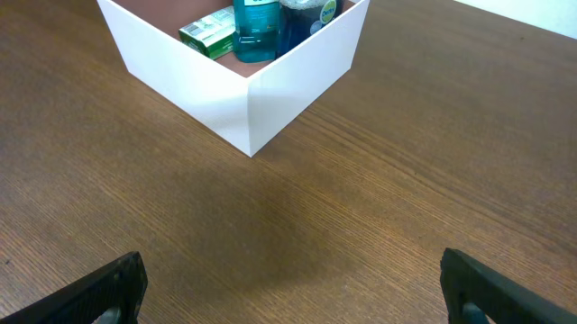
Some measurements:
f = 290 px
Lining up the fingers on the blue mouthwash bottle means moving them four centimetres left and six centimetres up.
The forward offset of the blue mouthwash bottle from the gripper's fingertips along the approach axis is twenty-nine centimetres.
